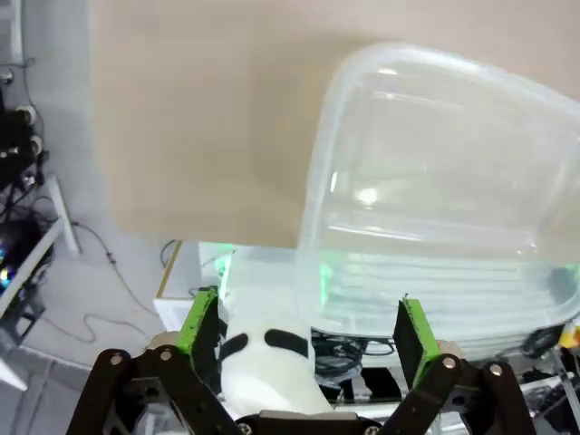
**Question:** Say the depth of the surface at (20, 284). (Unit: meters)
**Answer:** Approx. 1.062 m.

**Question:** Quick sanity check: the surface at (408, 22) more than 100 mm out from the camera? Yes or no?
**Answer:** Yes.

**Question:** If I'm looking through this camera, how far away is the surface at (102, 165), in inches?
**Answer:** Approx. 10.9 in.

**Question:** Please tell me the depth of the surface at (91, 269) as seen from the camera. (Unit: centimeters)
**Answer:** Approx. 164.3 cm.

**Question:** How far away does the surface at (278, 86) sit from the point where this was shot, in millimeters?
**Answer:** Approx. 239 mm.

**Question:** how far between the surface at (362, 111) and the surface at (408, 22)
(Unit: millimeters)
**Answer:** Approx. 82 mm.

